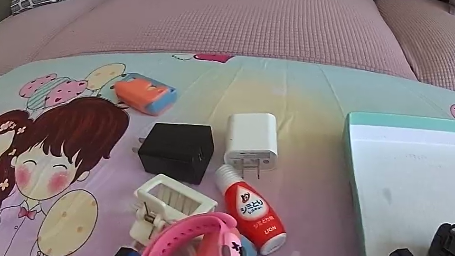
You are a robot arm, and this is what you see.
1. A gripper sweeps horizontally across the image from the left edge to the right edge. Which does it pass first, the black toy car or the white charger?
the white charger
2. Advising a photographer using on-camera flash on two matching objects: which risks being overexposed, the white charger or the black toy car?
the black toy car
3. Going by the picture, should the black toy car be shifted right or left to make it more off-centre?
right
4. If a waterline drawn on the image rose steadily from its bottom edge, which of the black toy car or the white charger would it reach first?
the black toy car
